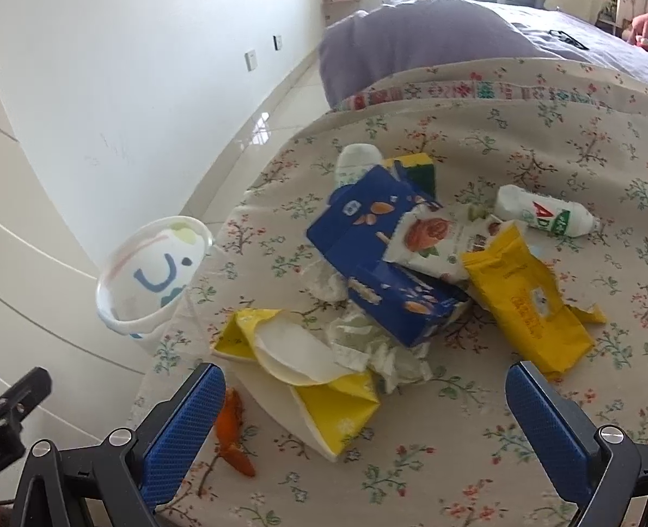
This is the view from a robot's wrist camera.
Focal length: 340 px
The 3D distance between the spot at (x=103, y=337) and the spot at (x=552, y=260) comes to 26.5 inches.
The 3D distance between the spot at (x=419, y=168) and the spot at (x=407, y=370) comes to 7.7 inches.
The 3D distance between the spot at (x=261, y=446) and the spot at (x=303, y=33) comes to 93.2 inches.
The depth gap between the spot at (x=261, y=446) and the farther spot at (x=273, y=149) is 39.2 inches.
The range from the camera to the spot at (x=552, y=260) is 10.8 inches.
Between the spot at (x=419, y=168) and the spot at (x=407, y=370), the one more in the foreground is the spot at (x=407, y=370).
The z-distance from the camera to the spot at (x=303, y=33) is 74.1 inches.
